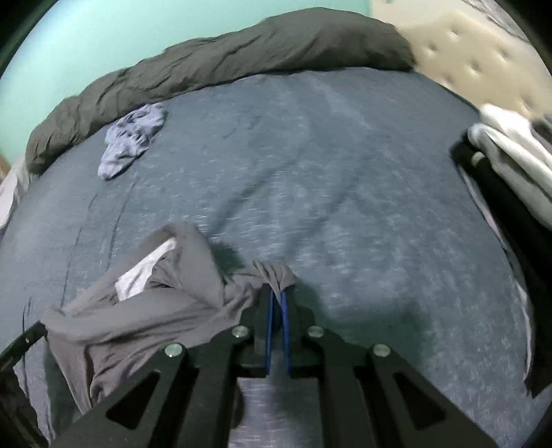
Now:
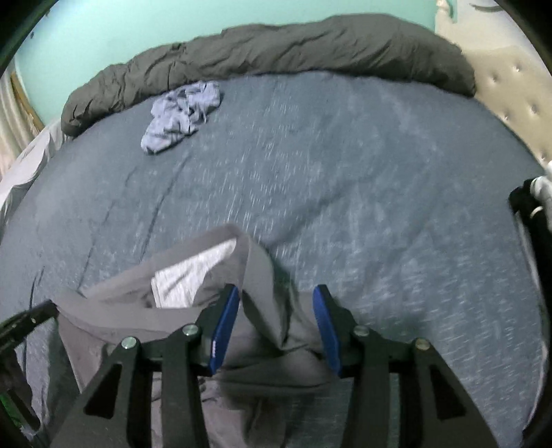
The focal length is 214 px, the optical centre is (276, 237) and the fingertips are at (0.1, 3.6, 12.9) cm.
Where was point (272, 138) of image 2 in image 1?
[207, 146]
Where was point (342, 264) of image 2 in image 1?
[265, 241]
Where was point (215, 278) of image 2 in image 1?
[159, 271]
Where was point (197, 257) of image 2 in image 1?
[147, 258]
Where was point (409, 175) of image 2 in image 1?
[334, 152]
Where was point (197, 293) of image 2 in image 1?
[145, 285]
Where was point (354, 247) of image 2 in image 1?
[276, 225]
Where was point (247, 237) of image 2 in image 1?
[184, 233]
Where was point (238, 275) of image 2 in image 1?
[174, 266]
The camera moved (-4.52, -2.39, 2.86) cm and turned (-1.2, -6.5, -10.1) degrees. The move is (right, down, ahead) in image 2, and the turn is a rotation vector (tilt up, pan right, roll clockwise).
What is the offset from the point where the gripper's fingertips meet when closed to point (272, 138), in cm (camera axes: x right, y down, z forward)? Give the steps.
Same point in image 1: (207, 146)
Lens distortion: too large to triangulate
Estimated depth ≈ 30.3 cm
Right of the camera ≈ -0.6 cm
Down from the camera ≈ -15.3 cm
From the fingertips = (right, down, depth) - fingertips = (-0.6, -15.3, 30.3) - (0.1, 3.6, 12.9) = (-0.7, -18.9, 17.4) cm
Between the fingers? no
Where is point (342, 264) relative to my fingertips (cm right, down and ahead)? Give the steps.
Same point in image 1: (265, 241)
Lens distortion: small
With the camera's turn undone = (265, 241) rotated by (1.2, 6.5, 10.1) degrees = (289, 237)
Shift in x = 289 - 342 = -53 px
Pixels from centre = 289 - 276 = 13 px
Depth = (focal length × move right - pixels from centre × move ahead) / shift = (214 × (-4.52) - 13 × 2.86) / (-53) = (-967.28 - 37.18) / (-53) = -1004.46 / (-53) = 19.0 cm
Right of the camera ≈ 6.1 cm
Down from the camera ≈ 2.4 cm
From the fingertips = (right, down, depth) - fingertips = (6.1, 2.4, 19.0) - (0.1, 3.6, 12.9) = (6.0, -1.2, 6.1) cm
Between the fingers? no
